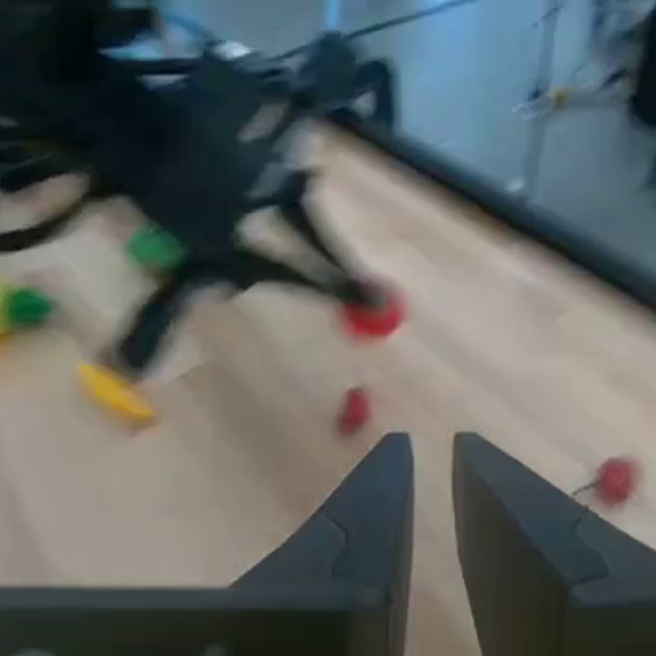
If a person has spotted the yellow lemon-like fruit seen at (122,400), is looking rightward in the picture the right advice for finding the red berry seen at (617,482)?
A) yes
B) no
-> A)
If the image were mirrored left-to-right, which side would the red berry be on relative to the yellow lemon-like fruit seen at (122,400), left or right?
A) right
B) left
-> B)
